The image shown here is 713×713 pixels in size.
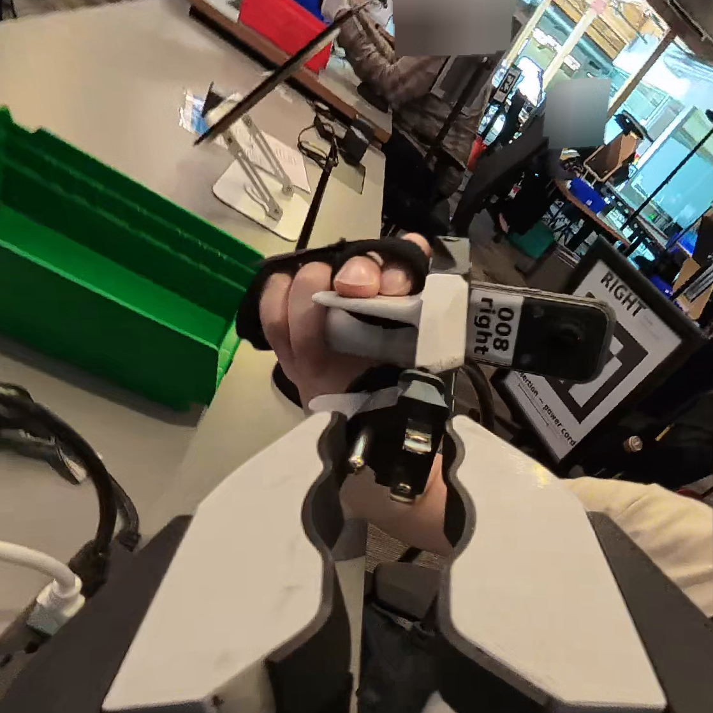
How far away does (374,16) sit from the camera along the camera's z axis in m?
2.04

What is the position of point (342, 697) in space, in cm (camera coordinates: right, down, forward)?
(-1.0, 28.2, 38.2)

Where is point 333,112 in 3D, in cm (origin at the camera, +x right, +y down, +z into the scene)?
(-5.2, -75.9, 186.1)

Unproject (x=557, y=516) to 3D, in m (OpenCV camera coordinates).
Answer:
(0.037, 0.029, 0.086)

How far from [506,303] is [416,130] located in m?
1.99

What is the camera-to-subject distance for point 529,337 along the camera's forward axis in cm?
28.6

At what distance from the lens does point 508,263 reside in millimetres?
4614

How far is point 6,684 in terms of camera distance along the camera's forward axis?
28.0 centimetres

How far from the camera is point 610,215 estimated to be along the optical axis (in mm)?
5054

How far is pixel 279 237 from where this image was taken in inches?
40.41

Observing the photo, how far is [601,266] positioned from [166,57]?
1.13 metres

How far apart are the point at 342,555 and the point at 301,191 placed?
958 mm

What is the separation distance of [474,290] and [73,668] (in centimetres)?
26.7

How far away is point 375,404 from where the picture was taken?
0.14 metres

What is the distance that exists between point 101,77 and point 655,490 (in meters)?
1.17

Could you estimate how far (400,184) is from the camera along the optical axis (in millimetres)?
2180

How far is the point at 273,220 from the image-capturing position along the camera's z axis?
1057mm

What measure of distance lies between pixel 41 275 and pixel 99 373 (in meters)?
0.10
